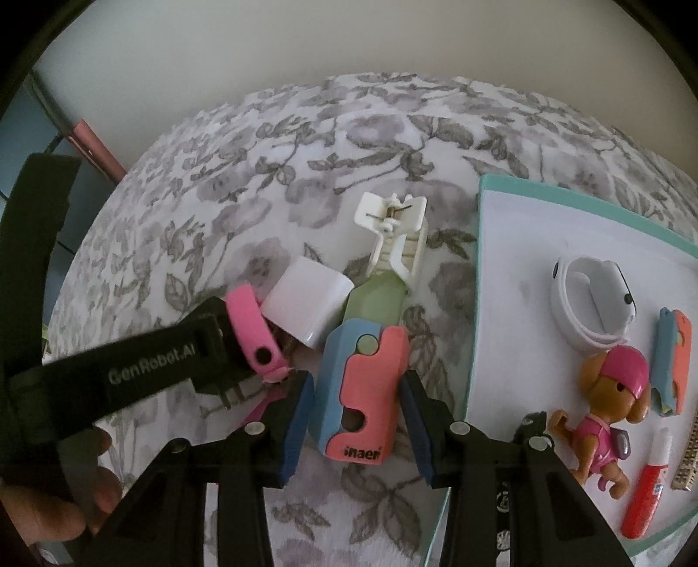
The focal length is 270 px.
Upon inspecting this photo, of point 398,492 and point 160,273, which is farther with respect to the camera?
point 160,273

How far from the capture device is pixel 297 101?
0.310m

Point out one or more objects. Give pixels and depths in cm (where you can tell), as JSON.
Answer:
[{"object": "teal tray", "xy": [476, 305]}, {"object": "blue-and-pink case", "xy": [360, 393], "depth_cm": 11.9}]

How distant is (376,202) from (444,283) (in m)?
0.063

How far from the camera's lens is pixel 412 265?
14.8 centimetres

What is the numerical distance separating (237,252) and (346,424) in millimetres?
164

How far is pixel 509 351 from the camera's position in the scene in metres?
0.129

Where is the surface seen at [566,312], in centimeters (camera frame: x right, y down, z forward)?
(11.3, 0.2, 11.0)

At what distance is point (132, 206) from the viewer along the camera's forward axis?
0.343m

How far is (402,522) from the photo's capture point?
0.360 feet

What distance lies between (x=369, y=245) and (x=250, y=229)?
0.359 feet

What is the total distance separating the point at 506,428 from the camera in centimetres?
11.4

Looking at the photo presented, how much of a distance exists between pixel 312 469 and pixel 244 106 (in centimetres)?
55.4

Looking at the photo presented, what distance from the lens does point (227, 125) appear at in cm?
34.7

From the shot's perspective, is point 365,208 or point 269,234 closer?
point 365,208

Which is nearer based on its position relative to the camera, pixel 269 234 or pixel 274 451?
pixel 274 451

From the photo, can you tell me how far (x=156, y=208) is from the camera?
296mm

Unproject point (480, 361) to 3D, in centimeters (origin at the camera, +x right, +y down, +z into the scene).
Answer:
(6.8, 2.9, 13.1)
